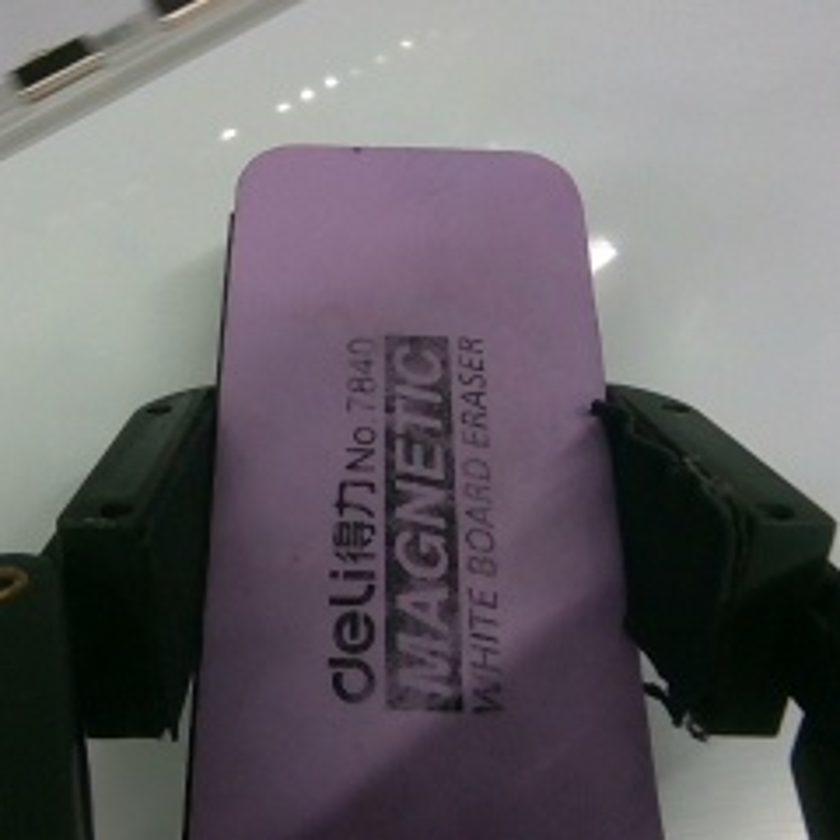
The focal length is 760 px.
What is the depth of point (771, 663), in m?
0.07
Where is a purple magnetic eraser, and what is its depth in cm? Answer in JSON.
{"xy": [421, 705], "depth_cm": 7.6}
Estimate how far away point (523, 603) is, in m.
0.08
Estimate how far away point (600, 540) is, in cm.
8.3
